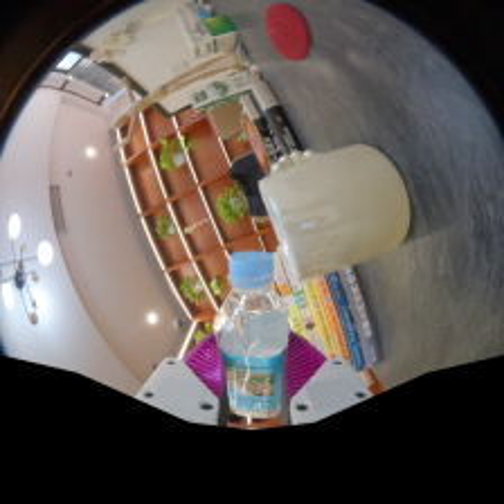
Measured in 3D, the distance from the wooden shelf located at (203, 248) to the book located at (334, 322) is 2368 mm.
